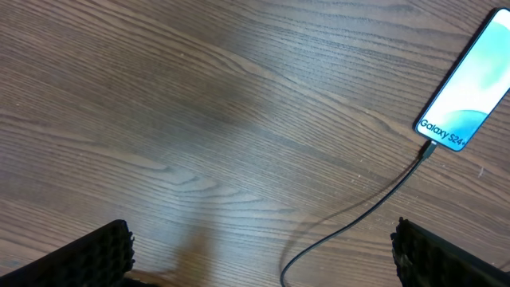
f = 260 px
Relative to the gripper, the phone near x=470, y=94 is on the right.
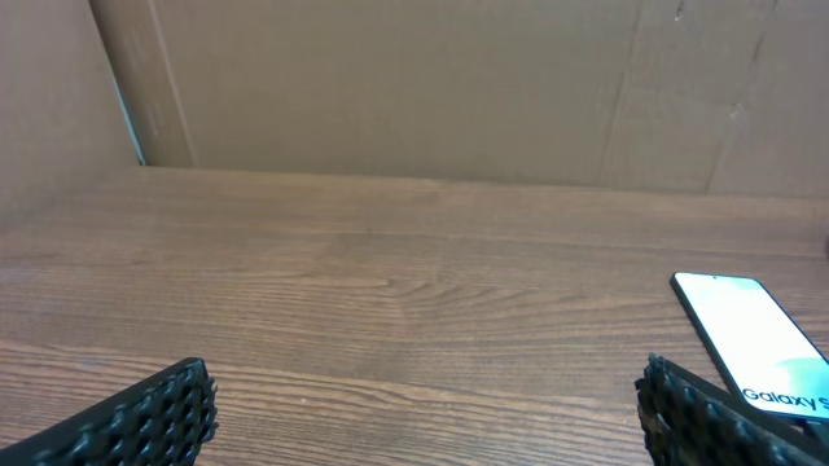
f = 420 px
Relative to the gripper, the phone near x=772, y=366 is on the right.
